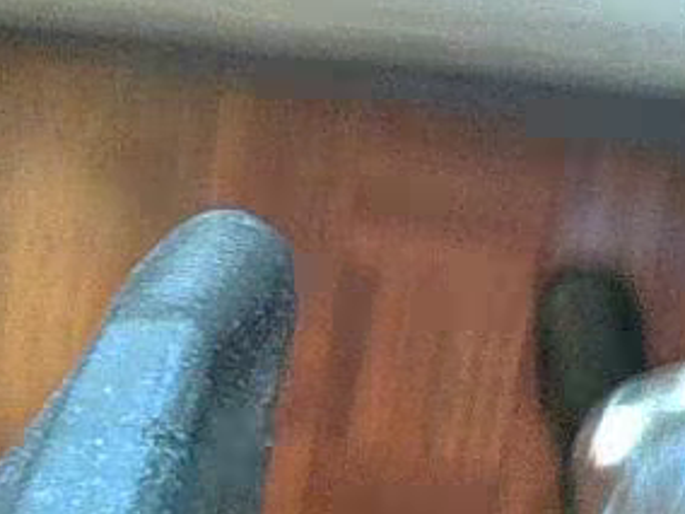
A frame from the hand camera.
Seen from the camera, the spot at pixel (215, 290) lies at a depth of 8 centimetres.
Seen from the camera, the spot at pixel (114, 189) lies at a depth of 69 centimetres.
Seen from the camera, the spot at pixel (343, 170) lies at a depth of 66 centimetres.
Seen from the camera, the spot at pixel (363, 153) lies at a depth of 66 centimetres.
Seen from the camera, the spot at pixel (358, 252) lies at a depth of 67 centimetres.
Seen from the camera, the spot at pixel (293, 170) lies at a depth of 67 centimetres.
